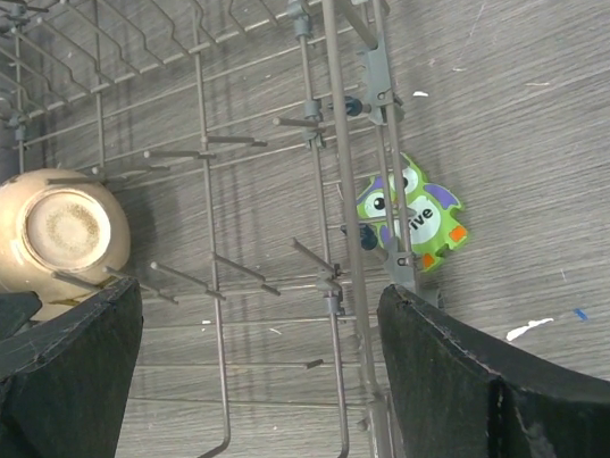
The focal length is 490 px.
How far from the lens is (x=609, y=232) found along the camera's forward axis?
0.283 m

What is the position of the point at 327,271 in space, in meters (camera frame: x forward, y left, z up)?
(0.315, -0.014, -0.027)

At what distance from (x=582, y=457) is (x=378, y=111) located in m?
0.230

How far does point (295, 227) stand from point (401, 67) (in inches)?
5.25

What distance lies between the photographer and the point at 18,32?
46.9 cm

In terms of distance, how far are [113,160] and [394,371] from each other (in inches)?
15.37

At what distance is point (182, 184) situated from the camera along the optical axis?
415 mm

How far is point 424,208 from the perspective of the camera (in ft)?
1.012

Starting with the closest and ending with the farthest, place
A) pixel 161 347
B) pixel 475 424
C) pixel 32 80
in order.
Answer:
pixel 475 424 < pixel 161 347 < pixel 32 80

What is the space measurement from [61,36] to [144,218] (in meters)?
0.202

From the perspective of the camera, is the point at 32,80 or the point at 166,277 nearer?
the point at 166,277

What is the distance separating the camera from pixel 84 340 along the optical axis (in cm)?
9.9

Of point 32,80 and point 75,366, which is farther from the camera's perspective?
point 32,80

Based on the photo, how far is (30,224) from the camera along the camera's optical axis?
31.1 cm

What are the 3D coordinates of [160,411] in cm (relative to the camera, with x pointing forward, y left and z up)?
(40.4, 12.2, -15.5)

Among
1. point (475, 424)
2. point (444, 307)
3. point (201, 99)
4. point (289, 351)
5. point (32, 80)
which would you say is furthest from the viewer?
point (32, 80)

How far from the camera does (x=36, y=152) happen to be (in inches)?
19.62

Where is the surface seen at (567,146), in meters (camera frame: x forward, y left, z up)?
(0.296, -0.152, 0.048)

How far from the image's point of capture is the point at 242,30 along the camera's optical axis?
396 millimetres

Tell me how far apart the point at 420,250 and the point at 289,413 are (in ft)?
0.505

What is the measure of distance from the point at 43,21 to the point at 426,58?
0.364m

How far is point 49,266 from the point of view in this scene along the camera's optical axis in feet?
1.025

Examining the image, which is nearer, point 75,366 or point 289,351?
point 75,366
